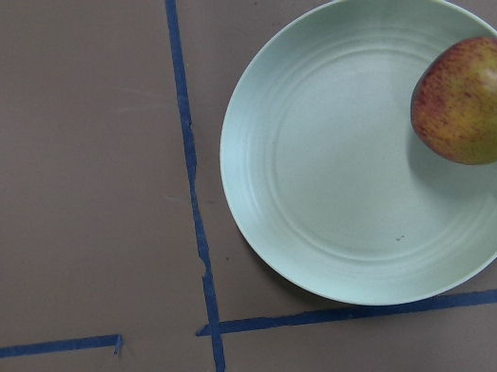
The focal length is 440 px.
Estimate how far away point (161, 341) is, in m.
0.390
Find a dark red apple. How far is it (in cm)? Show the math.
Location: (480, 100)
Endpoints: (473, 164), (489, 38)
Apparent size = sqrt((489 - 473)^2 + (164 - 38)^2) = 127 px
Real size: about 7.7 cm
Distance from the camera = focal length * real size / apparent size = 440 * 7.7 / 127 = 26.7 cm
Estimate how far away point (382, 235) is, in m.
0.339
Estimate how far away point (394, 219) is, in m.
0.337
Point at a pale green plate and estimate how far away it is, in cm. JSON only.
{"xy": [352, 191], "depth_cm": 34.6}
